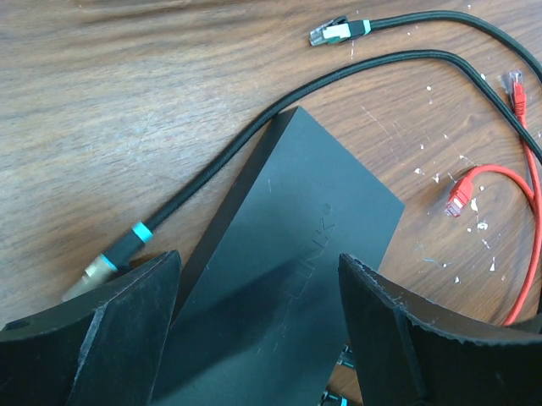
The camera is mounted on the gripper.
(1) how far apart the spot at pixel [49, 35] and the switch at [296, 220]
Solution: 13.6 cm
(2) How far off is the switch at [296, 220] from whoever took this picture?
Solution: 17.0 cm
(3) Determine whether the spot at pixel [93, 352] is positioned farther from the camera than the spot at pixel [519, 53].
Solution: no
